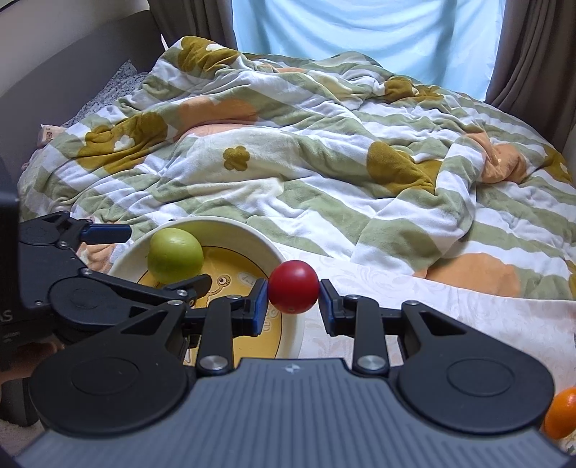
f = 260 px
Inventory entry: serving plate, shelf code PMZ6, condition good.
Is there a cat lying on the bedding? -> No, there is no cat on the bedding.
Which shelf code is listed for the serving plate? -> The shelf code listed is PMZ6.
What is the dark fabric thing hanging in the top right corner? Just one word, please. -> Curtain
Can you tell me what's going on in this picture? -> A black gripper holds a shiny red round object above a pale surface with a plate on it, in front of a bed with patterned bedding.
Can you estimate how far the white patterned cloth at (489, 315) is from pixel (238, 406) in cm? Round it. -> 27
